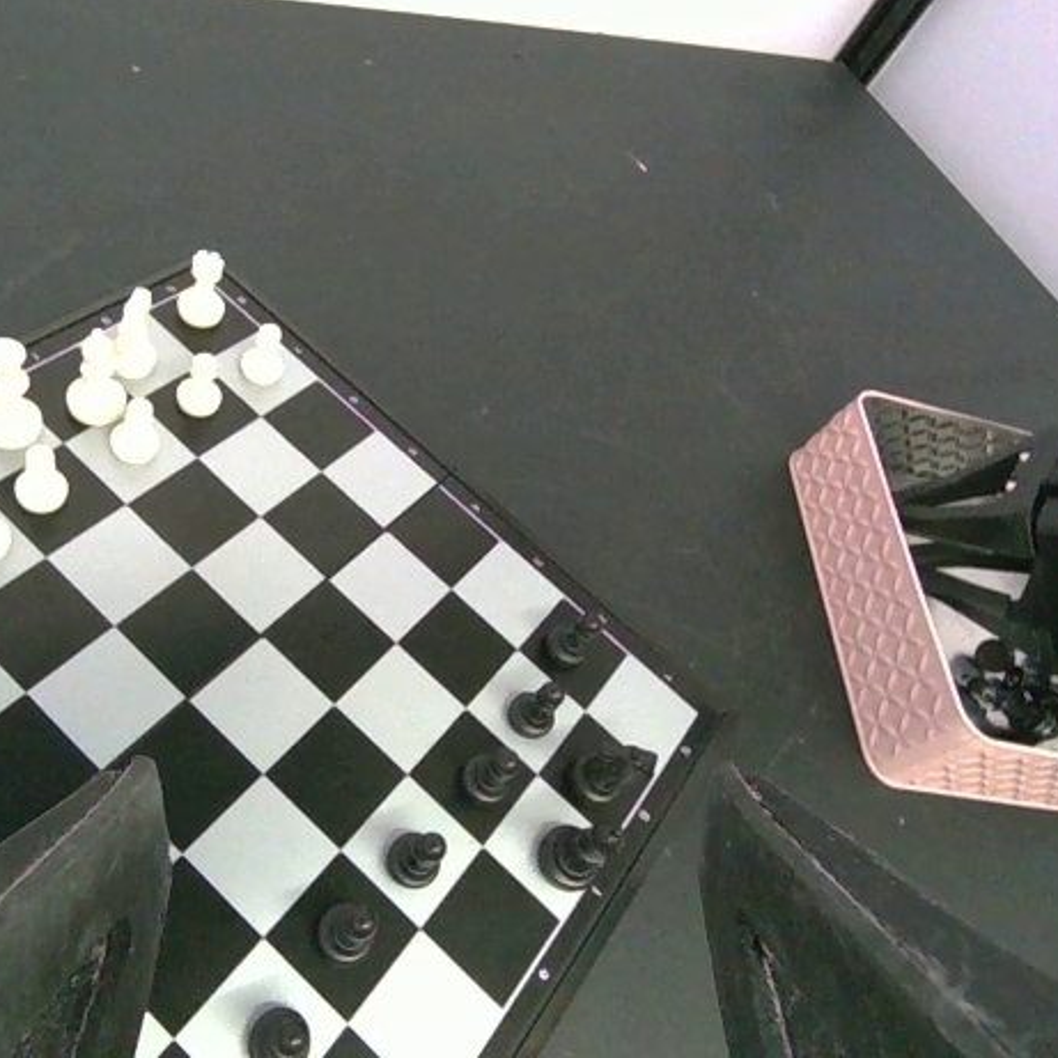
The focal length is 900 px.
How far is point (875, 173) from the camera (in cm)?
65.9
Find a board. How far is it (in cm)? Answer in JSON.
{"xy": [283, 611], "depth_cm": 29.5}
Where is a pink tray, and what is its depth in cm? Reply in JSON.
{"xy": [912, 428], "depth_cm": 42.6}
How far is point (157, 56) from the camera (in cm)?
46.1
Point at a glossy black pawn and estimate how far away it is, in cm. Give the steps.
Pixel: (349, 926)
Endpoints: (347, 903), (347, 962)
Size in the image = 962 - 903 = 59 px
Physical size ≈ 1.5 cm
Depth = focal length * physical size / size in the image = 900 * 1.5 / 59 = 22.9 cm
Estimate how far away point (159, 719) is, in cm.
26.3
